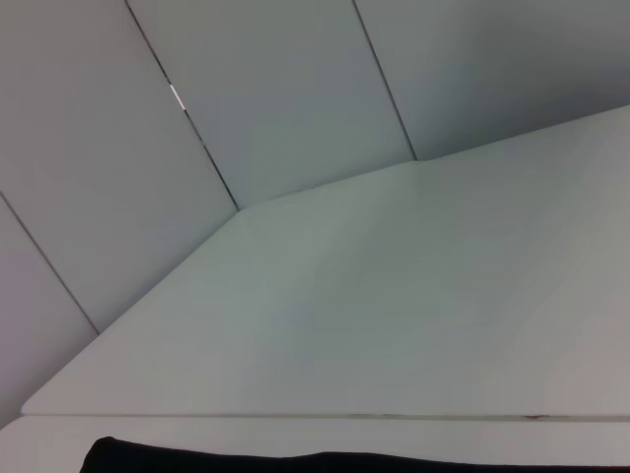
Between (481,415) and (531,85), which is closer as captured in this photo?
(481,415)

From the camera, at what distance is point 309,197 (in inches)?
43.20

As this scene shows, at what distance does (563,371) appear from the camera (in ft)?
1.411

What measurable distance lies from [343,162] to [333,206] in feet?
0.415

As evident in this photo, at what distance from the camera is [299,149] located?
110.3 centimetres

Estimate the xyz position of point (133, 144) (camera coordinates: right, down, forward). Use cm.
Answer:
(-32.7, -16.6, 104.8)

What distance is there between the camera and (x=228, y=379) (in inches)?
24.80

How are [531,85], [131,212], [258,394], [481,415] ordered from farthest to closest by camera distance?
[131,212], [531,85], [258,394], [481,415]

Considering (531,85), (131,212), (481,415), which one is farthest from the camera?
(131,212)

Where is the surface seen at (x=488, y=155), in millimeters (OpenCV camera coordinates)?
(251, -126, 896)

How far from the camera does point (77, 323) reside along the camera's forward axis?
0.942m

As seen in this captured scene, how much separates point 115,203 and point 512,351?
74.6 centimetres

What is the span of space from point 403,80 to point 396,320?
19.91 inches

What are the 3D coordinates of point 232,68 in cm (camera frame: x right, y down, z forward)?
(-15.6, -30.3, 106.5)

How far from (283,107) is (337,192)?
180mm

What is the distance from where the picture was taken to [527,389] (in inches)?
16.90

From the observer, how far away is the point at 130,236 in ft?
3.371

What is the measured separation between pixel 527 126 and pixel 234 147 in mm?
535

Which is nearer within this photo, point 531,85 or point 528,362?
point 528,362

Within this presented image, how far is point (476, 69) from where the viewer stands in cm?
91.1

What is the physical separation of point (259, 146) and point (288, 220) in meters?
0.184

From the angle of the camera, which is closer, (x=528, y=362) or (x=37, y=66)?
(x=528, y=362)

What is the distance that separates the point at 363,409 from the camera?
1.604 feet
